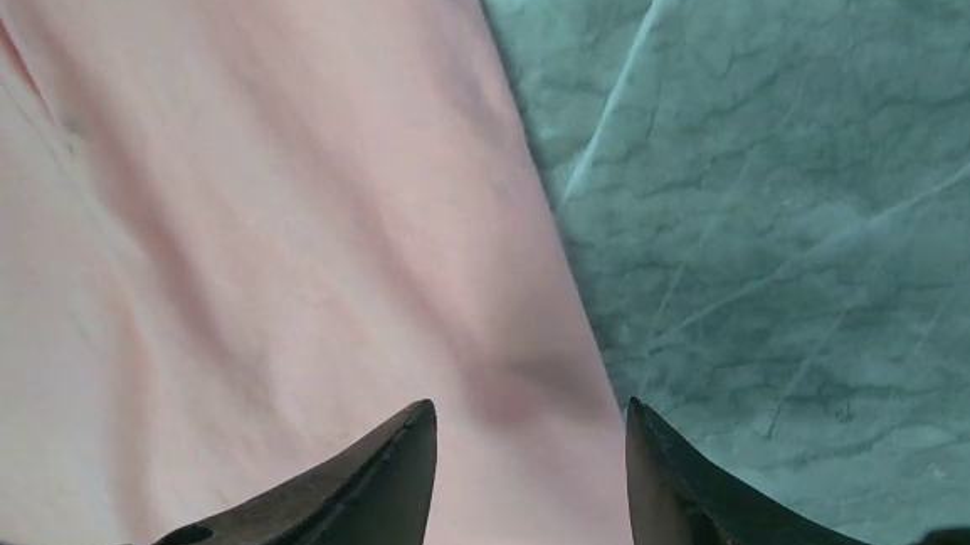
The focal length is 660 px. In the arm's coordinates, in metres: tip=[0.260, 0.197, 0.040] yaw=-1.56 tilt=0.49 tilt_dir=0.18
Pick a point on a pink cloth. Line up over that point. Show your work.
Pink cloth: at (278, 232)
Where the gripper would land: (543, 363)
Error right in the image ≈ -0.068 m
Error up in the image ≈ 0.035 m
Image right, in the arm's axes = (cos(yaw), sin(yaw)) = (cos(-1.56), sin(-1.56)) = (0.011, -1.000)
Image up, in the arm's axes = (-sin(yaw), cos(yaw)) = (1.000, 0.011)
Move = error right × image right + error up × image up = -0.068 × (0.011, -1.000) + 0.035 × (1.000, 0.011) = (0.034, 0.068) m
Target = tip + move = (0.260, 0.197) + (0.034, 0.068) = (0.294, 0.265) m
Distance to move = √(0.034² + 0.068²) = 0.076 m
Lined up before moving (within 0.02 m)? 0.076 ≥ 0.02, so no
